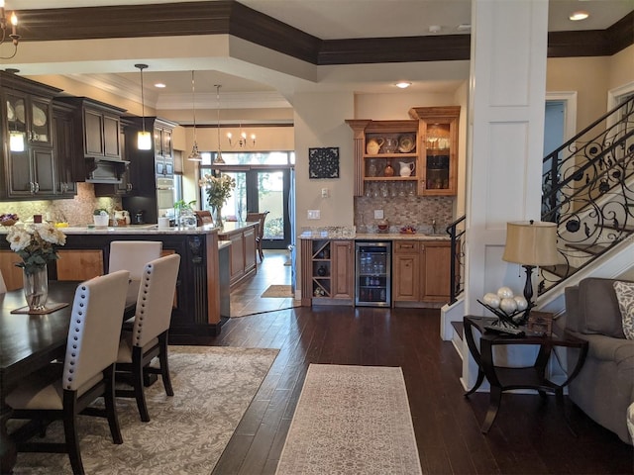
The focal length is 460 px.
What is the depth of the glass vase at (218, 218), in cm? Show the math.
Edge pixels: (217, 206), (218, 227)
Real size ≈ 34.4 cm
Apparent size = √((218 − 217)² + (227 − 206)²) = 21 px
Distance from the camera = focal length × real size ÷ apparent size = 460 × 34.4 ÷ 21 = 753.5 cm
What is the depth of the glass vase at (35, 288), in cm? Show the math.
Edge pixels: (34, 265), (36, 311)
Real size ≈ 29.4 cm
Apparent size = √((36 − 34)² + (311 − 265)²) = 46 px
Distance from the camera = focal length × real size ÷ apparent size = 460 × 29.4 ÷ 46 = 294.0 cm
